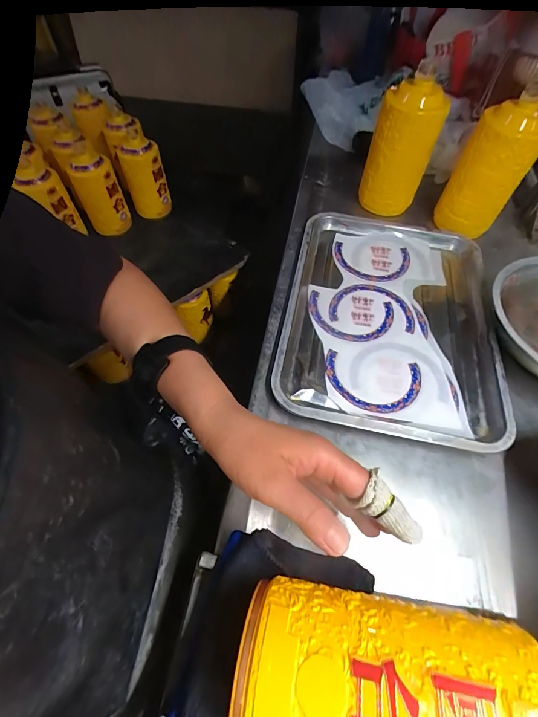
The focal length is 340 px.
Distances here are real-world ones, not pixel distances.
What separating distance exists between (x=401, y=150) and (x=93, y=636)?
2.166 feet

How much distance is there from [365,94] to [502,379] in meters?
0.647

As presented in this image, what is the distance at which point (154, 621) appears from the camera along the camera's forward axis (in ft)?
0.970

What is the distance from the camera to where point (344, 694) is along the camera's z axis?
0.161 m

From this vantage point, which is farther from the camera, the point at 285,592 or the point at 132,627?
the point at 132,627

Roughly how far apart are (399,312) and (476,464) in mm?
211

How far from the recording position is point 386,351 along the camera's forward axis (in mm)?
435

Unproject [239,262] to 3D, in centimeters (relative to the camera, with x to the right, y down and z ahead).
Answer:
(-6.7, -22.0, 78.4)

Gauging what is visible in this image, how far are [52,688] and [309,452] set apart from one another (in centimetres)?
20.0

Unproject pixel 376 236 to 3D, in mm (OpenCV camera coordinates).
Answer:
(171, -195, 546)

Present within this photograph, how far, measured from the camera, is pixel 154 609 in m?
0.299

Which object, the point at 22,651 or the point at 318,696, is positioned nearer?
the point at 318,696

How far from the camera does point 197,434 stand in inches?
9.85

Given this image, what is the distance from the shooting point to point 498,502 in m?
0.354

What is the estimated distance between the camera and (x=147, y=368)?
0.962ft

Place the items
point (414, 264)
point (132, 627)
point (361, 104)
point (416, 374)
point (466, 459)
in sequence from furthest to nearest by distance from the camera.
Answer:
1. point (361, 104)
2. point (414, 264)
3. point (416, 374)
4. point (466, 459)
5. point (132, 627)

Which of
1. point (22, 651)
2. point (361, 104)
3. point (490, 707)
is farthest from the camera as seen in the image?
point (361, 104)

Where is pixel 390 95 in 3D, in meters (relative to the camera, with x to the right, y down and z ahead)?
(0.174, -0.376, 0.490)

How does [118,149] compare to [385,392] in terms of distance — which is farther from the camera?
[118,149]

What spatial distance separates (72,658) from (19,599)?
5.8cm

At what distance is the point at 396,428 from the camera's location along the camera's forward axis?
0.355m

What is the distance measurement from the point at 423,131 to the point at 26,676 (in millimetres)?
688

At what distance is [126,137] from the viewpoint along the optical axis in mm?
719
